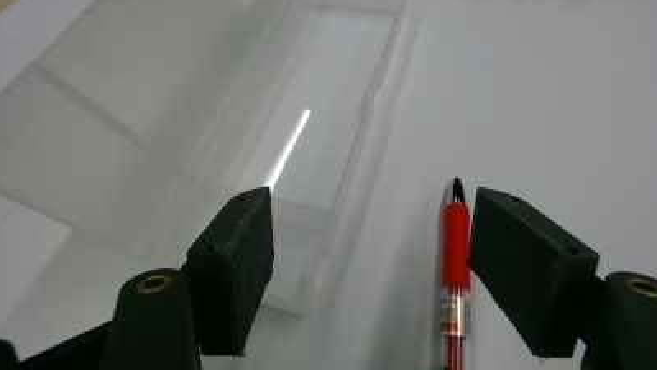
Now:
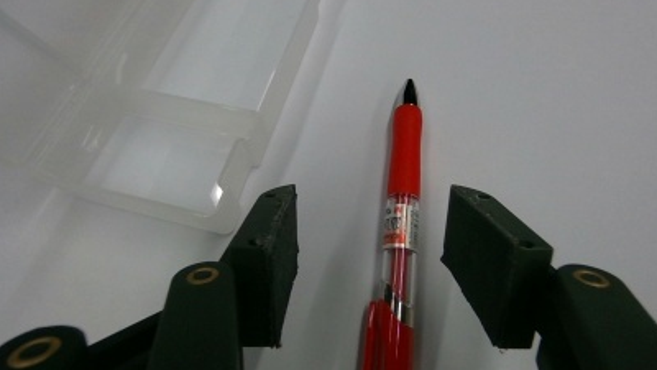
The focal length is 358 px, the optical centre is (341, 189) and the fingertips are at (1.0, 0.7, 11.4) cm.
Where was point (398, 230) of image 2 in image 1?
[454, 320]
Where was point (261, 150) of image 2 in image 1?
[331, 240]
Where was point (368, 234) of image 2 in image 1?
[425, 324]
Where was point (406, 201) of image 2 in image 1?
[459, 293]
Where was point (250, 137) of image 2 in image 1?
[323, 228]
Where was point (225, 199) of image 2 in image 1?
[306, 287]
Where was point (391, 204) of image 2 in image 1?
[446, 295]
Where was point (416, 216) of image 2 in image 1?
[468, 306]
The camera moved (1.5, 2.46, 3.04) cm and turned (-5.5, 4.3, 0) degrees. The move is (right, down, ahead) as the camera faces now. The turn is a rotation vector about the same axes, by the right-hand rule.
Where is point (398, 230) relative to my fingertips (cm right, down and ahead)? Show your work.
In image 1: (454, 320)
Lens distortion: small
Corrected for the turn = (454, 320) rotated by (5.5, -4.3, 0) degrees = (422, 280)
Disparity in y = 280 - 230 = 50 px
Pixels from centre = 280 - 189 = 91 px
Depth = (focal length * move down - pixels from centre * move ahead) / disparity = (358 * 2.46 - 91 * 3.04) / 50 = (880.68 - 276.64) / 50 = 604.04 / 50 = 12.1 cm
Right of the camera = (x - centre x) * depth / focal length = (398 - 341) * 12.1 / 358 = 1.9 cm
Down from the camera = (y - centre y) * depth / focal length = (230 - 189) * 12.1 / 358 = 1.4 cm
From the fingertips = (right, down, depth) - fingertips = (1.9, 1.4, 12.1) - (1.0, 0.7, 11.4) = (0.9, 0.7, 0.7) cm
Is that point where the fingertips would close? maybe
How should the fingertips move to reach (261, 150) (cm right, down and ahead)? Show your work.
In image 1: (331, 240)
Lens distortion: small
Corrected for the turn = (331, 240) rotated by (5.5, -4.3, 0) degrees = (304, 205)
Disparity in y = 205 - 150 = 55 px
Pixels from centre = 205 - 189 = 16 px
Depth = (focal length * move down - pixels from centre * move ahead) / disparity = (358 * 2.46 - 16 * 3.04) / 55 = (880.68 - 48.64) / 55 = 832.04 / 55 = 15.1 cm
Right of the camera = (x - centre x) * depth / focal length = (261 - 341) * 15.1 / 358 = -3.4 cm
Down from the camera = (y - centre y) * depth / focal length = (150 - 189) * 15.1 / 358 = -1.6 cm
From the fingertips = (right, down, depth) - fingertips = (-3.4, -1.6, 15.1) - (1.0, 0.7, 11.4) = (-4.4, -2.3, 3.7) cm
Is that point where the fingertips would close? no
